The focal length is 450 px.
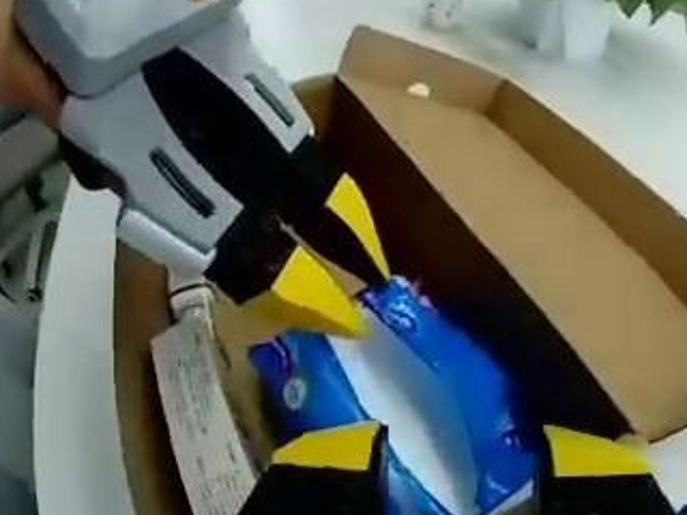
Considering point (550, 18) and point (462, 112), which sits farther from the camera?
point (550, 18)

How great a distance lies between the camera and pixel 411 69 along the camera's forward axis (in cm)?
32.4

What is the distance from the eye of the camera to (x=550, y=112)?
1.024 feet

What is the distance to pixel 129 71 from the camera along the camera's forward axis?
0.12 meters

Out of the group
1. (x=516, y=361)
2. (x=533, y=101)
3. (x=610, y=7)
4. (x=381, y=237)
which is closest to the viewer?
(x=516, y=361)

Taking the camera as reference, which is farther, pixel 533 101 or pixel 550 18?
pixel 550 18

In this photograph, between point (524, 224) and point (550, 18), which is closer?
point (524, 224)

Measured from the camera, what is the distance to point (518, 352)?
164 mm

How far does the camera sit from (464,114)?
1.144 feet

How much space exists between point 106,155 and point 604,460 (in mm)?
149

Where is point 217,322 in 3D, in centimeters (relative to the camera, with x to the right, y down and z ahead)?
(-7.6, 3.9, 26.3)

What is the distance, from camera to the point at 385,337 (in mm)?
187

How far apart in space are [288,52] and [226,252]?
53.3cm

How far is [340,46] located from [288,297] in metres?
0.54

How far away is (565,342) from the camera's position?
5.45 inches

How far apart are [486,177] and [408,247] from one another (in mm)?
68

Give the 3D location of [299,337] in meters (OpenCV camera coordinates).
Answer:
(-0.020, 0.035, 0.196)

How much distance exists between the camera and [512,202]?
0.787 feet

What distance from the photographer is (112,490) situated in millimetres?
206

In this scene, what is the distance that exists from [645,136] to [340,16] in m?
0.55

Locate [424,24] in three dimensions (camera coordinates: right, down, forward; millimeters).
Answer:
(112, -365, 637)

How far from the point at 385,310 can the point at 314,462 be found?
10.7cm

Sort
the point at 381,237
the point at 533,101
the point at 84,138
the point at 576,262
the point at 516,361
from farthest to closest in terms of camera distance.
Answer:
1. the point at 533,101
2. the point at 381,237
3. the point at 576,262
4. the point at 516,361
5. the point at 84,138
